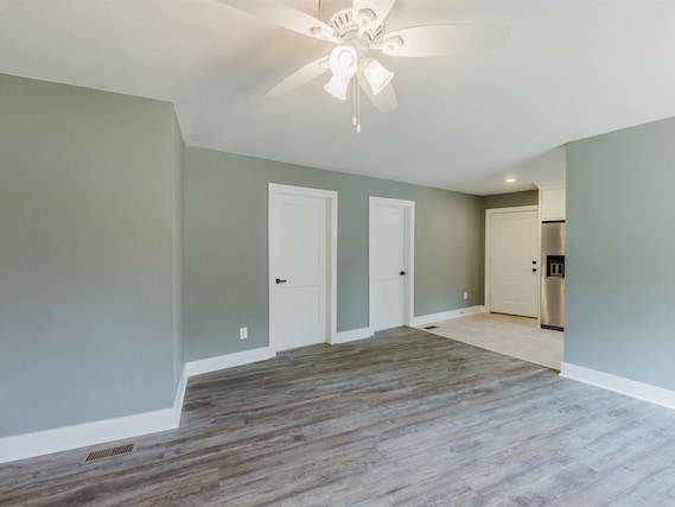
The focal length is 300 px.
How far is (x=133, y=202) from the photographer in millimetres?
2132

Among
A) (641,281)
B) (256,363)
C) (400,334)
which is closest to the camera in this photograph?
(641,281)

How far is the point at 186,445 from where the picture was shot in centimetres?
203

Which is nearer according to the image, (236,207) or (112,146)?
(112,146)

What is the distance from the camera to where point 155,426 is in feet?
7.11

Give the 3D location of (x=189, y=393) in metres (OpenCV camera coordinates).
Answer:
(-1.36, 1.28, 2.75)

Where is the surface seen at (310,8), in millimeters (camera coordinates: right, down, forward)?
(-123, -1090, 1351)

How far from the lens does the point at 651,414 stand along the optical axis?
95.7 inches

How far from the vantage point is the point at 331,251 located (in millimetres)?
4171

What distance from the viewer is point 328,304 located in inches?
167

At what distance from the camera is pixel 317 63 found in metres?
1.41

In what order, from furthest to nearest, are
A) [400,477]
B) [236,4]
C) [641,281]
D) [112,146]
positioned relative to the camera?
[641,281] → [112,146] → [400,477] → [236,4]

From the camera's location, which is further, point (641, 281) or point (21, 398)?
point (641, 281)

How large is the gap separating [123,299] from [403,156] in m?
3.06

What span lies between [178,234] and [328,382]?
1.98 meters

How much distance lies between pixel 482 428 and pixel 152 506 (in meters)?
2.14

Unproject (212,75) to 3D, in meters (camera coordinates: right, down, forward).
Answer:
(-0.78, -1.11, 1.87)

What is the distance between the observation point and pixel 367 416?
241 centimetres

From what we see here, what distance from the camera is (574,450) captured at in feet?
6.59

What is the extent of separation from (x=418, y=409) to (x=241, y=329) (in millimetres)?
2035

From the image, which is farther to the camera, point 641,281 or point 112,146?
point 641,281

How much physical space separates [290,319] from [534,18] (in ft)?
11.7

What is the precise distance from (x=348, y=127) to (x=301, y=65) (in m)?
0.95
